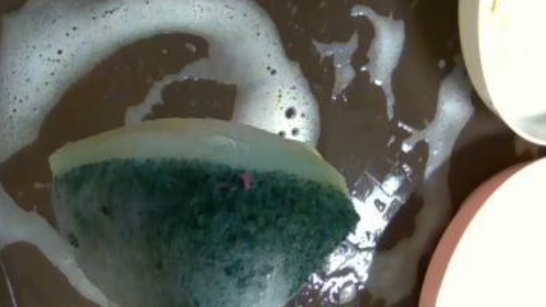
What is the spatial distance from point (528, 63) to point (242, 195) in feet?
0.899

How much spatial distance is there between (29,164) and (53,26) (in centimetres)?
5.3

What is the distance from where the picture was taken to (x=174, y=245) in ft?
0.246

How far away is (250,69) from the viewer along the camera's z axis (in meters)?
0.216

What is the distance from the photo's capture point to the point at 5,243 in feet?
0.585

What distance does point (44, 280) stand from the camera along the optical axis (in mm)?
189

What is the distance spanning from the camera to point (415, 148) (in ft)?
0.896

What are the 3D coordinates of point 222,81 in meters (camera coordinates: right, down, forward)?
(-0.022, -0.030, 0.210)

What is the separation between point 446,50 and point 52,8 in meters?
0.194

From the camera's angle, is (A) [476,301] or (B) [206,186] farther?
(A) [476,301]

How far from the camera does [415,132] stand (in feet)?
0.889

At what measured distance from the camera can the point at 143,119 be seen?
0.196m

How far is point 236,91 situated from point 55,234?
0.316ft

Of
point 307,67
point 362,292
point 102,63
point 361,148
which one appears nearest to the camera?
point 102,63

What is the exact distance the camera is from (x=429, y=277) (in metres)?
0.293

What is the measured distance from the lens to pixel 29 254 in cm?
18.4

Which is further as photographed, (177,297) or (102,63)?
(102,63)

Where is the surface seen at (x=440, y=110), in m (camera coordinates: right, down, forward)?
(0.087, -0.022, 0.277)

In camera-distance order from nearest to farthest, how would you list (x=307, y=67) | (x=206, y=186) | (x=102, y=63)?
1. (x=206, y=186)
2. (x=102, y=63)
3. (x=307, y=67)

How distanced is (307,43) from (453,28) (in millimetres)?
88

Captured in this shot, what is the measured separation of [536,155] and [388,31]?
5.58 inches

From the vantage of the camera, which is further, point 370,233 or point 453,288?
point 453,288

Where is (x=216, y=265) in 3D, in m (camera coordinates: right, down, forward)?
(-0.009, 0.017, 0.076)
